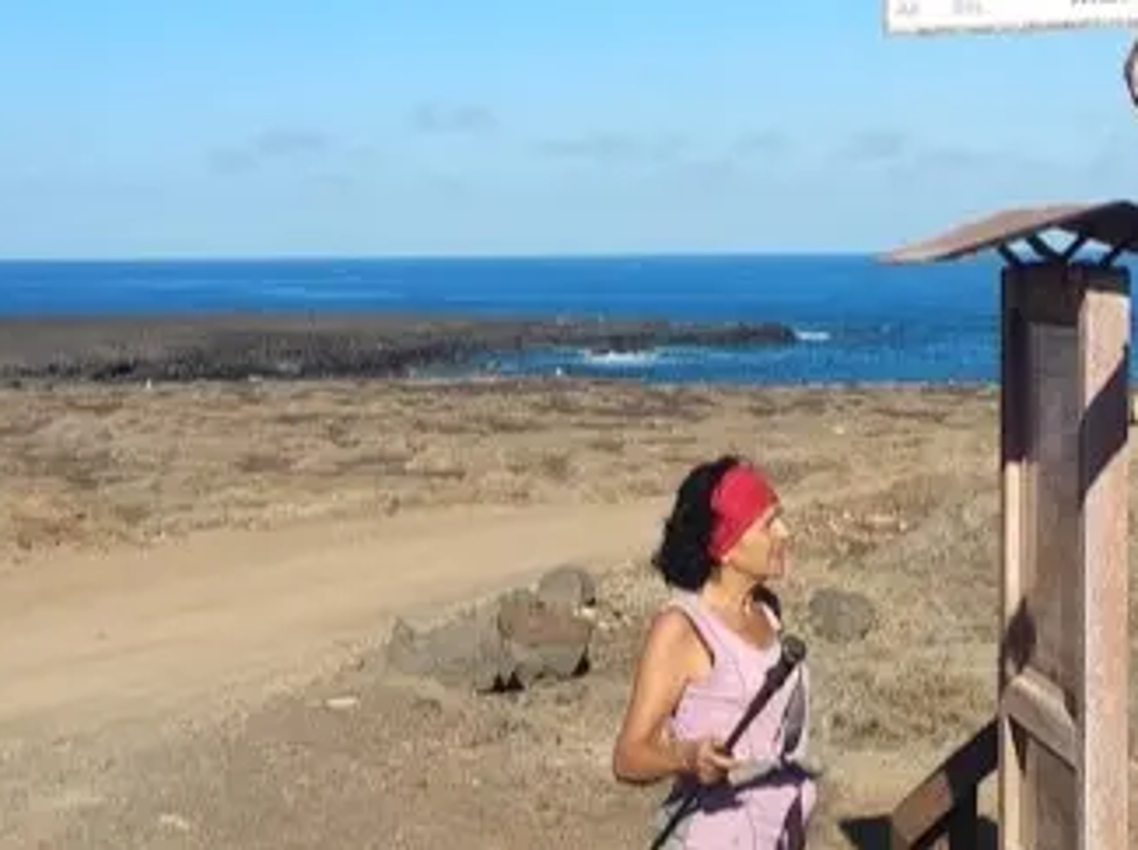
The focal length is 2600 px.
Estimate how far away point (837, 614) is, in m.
13.945
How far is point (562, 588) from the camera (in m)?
14.797
